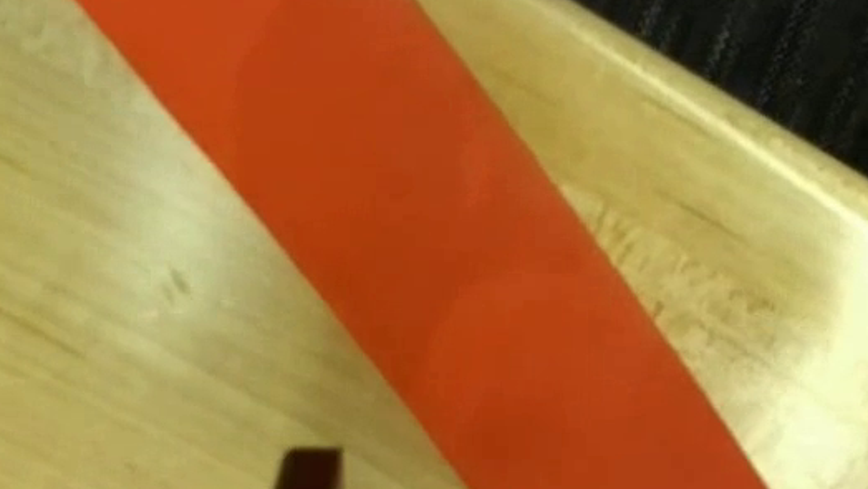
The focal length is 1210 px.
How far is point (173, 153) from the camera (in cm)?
20.7
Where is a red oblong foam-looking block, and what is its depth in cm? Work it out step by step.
Location: (390, 203)
Endpoints: (297, 266), (496, 106)
Span in the image = √((496 - 297)² + (266 - 106)²) = 255 px
Actual span ≈ 3.6 cm
Depth = focal length × actual span / span in the image = 1210 × 3.6 / 255 = 17.1 cm
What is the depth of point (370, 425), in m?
0.22
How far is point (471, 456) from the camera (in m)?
0.18
